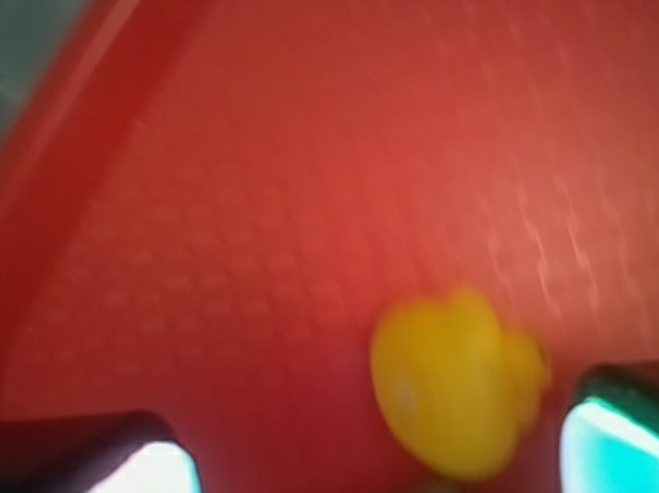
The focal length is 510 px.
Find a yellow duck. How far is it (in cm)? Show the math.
Position in the image: (460, 380)
Edges: (381, 321), (520, 435)
Apparent size = sqrt((520 - 381)**2 + (435 - 321)**2) = 180 px
Physical size ~ 3.5 cm
Distance from the camera = focal length * physical size / apparent size = 510 * 3.5 / 180 = 9.9 cm
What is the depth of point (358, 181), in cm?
11.2
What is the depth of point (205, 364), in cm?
11.2
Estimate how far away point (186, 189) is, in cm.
11.6
